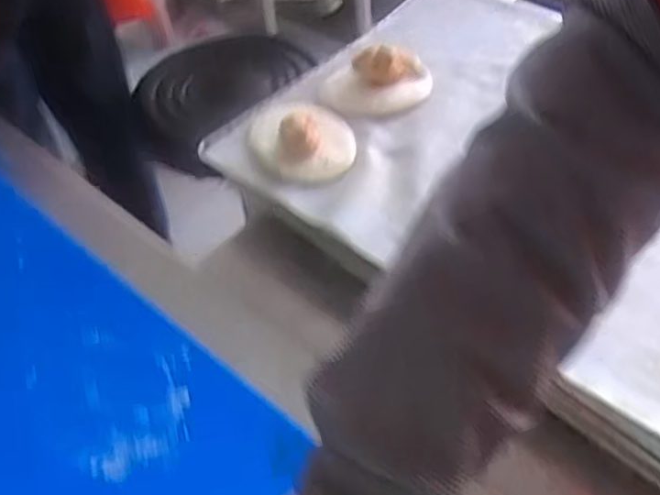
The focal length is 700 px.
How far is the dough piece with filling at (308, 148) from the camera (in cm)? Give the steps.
Endpoints: (247, 142), (356, 143)
True span ~ 10.2 cm
Span in the image = sqrt((356 - 247)**2 + (143 - 142)**2) = 109 px
Distance from the camera = focal length * true span / span in the image = 700 * 10.2 / 109 = 65.5 cm
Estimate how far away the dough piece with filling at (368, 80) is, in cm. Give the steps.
Endpoints: (319, 85), (432, 85)
True span ~ 11.3 cm
Span in the image = 432 - 319 = 113 px
Distance from the camera = focal length * true span / span in the image = 700 * 11.3 / 113 = 70.0 cm
